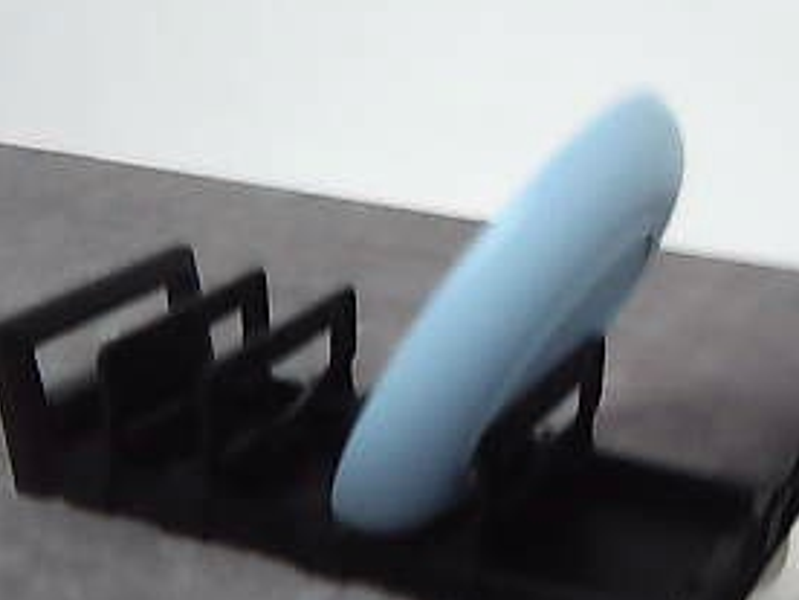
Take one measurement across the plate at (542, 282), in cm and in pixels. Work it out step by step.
Real size ≈ 17.6 cm
Edge pixels: (336, 517), (676, 129)
Apparent size = √((676 - 336)² + (517 - 129)²) = 516 px
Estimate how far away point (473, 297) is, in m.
0.39
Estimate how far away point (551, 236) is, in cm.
39.5
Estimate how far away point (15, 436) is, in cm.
55.1
